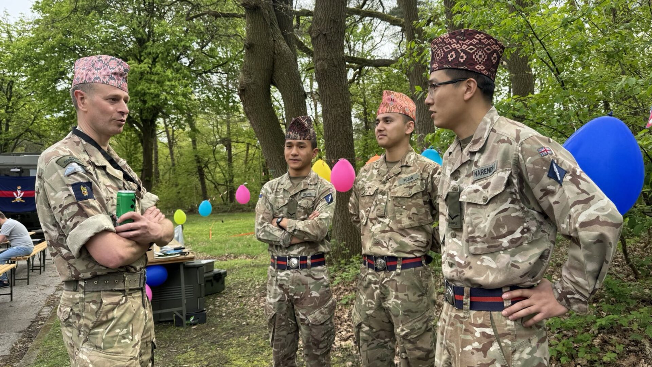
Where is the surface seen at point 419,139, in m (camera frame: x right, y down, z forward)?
(1.75, -0.82, 8.02)

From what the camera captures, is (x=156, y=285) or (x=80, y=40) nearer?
(x=156, y=285)

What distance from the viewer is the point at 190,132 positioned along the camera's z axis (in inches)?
1065

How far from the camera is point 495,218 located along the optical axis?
189 centimetres

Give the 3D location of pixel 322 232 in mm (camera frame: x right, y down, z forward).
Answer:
(-30, 412, 3619)

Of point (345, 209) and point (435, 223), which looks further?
point (345, 209)

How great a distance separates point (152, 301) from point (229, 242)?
7802mm

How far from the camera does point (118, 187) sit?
249 cm

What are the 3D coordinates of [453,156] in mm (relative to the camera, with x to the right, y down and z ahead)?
(668, -144, 2250)

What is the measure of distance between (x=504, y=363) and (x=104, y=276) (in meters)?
2.00

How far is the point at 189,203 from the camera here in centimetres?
3006

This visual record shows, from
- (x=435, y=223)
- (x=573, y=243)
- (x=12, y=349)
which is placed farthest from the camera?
(x=12, y=349)

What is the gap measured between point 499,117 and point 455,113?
0.20 m

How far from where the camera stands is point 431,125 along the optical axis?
8.21 meters

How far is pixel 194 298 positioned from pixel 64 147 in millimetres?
4462

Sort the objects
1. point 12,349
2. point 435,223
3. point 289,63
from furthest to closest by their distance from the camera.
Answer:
point 289,63, point 12,349, point 435,223

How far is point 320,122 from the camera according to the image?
75.1ft

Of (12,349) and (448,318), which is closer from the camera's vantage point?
(448,318)

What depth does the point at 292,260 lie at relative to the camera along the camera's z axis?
12.0 feet

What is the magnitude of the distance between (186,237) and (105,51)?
442 inches

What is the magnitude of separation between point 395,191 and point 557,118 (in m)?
1.43

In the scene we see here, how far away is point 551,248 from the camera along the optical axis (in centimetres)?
189

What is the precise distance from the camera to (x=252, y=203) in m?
28.6
